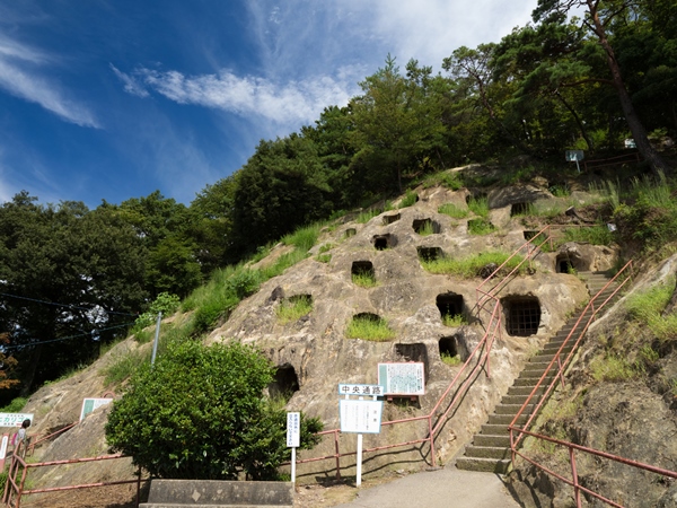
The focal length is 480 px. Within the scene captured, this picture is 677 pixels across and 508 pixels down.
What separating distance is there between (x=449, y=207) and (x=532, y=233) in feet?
13.4

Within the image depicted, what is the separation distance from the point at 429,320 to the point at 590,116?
19308 mm

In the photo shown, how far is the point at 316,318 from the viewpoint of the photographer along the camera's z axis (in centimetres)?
1481

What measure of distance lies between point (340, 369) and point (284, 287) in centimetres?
507

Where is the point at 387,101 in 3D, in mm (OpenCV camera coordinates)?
(2626, -8179, 25812)

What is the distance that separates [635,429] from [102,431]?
13.0 metres

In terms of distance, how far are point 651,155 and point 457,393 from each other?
1481 cm

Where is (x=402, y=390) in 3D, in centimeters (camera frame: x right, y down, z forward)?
(148, 315, 1118)

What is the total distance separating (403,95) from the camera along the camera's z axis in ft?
88.4

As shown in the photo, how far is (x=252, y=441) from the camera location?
357 inches

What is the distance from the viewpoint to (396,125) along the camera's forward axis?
25391 millimetres

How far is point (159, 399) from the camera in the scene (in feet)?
28.9

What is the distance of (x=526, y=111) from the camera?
20.8 meters

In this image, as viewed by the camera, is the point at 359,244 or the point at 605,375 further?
the point at 359,244

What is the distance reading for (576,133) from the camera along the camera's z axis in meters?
27.6

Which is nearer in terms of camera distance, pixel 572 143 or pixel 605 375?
pixel 605 375

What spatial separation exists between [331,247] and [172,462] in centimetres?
1380

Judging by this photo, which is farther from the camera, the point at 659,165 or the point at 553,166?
the point at 553,166

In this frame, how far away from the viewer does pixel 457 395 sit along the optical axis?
37.4ft

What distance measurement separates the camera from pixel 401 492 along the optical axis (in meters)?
8.70

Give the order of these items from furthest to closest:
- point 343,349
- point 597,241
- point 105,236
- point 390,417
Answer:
point 105,236, point 597,241, point 343,349, point 390,417

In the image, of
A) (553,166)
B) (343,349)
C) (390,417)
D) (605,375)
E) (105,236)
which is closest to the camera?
(605,375)

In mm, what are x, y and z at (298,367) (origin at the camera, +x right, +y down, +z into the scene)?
(-1094, 3096, 13172)
